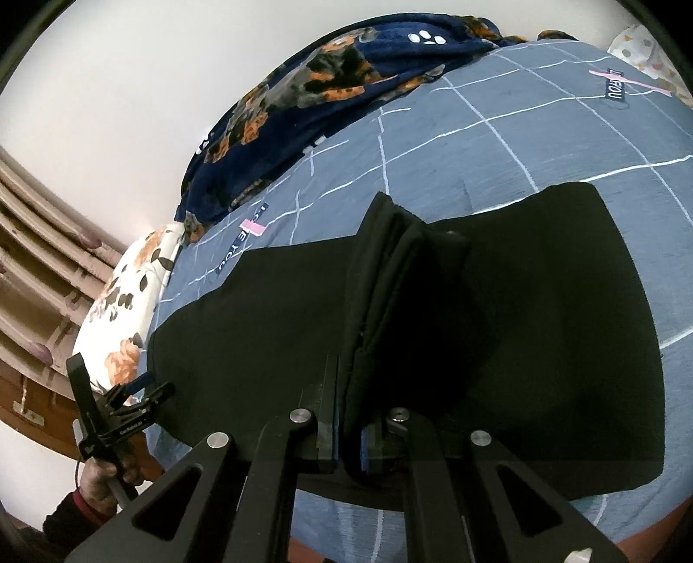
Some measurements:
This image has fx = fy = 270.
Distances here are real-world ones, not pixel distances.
direct distance the spot at pixel (182, 127)–the spot at pixel (171, 413)	26.7 inches
the black pants near (542, 303) depth (from camera)	4.4 inches
camera-to-spot at pixel (283, 278) distance	9.6 inches
